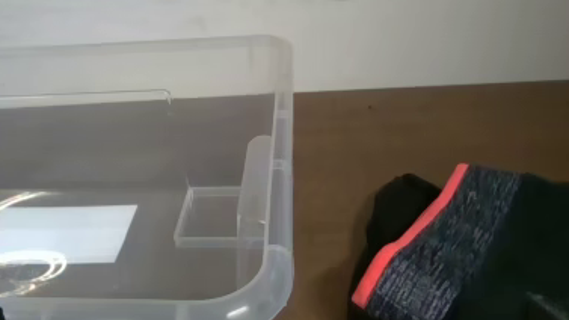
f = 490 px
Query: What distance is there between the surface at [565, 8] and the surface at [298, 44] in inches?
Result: approximately 12 inches
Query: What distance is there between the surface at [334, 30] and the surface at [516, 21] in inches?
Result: approximately 9 inches
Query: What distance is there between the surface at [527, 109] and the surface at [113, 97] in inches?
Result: approximately 18 inches
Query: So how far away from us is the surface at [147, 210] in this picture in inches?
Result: approximately 16 inches
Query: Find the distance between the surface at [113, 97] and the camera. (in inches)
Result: approximately 15 inches
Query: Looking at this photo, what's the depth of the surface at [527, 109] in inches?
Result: approximately 23 inches
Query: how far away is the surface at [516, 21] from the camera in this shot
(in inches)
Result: approximately 24 inches
